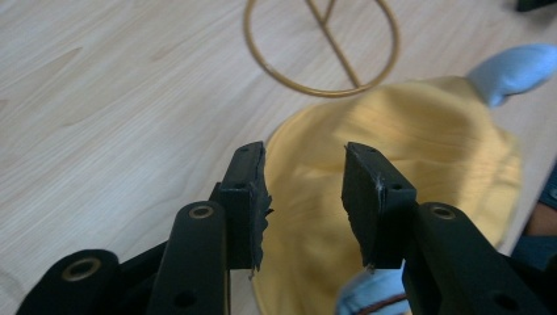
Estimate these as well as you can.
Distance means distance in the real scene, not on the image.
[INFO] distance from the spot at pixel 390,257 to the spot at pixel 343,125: 10.8 cm.
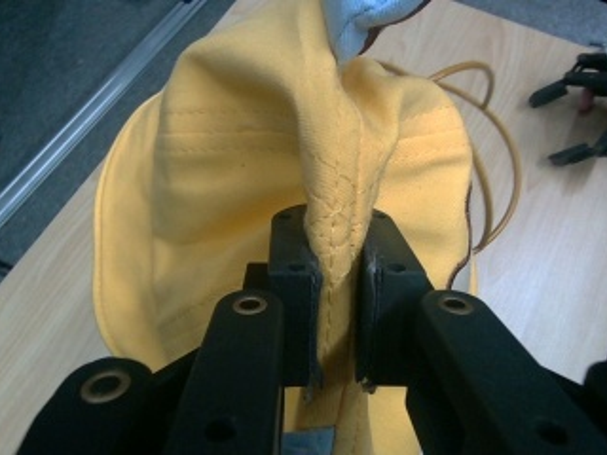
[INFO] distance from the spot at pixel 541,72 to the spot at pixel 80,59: 139.3 cm.
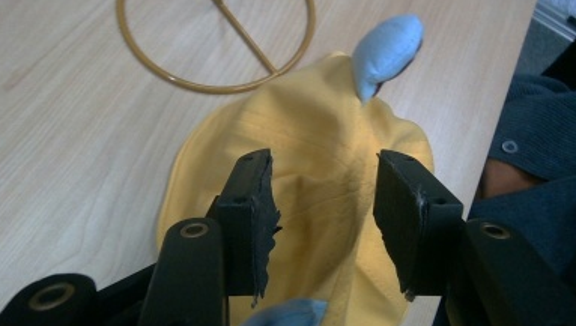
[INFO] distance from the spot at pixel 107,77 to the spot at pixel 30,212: 10.8 cm.
